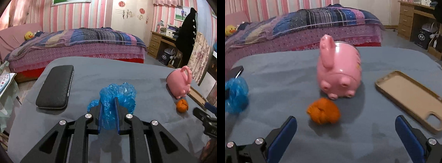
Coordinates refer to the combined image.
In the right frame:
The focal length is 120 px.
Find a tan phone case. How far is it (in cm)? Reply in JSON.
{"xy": [412, 99], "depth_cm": 18.1}
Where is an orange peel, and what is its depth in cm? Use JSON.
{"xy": [323, 110], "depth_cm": 15.5}
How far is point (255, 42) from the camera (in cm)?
80.3
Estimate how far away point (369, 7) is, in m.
2.19
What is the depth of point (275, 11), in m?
2.13
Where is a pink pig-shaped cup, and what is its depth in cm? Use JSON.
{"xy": [339, 72], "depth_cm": 16.4}
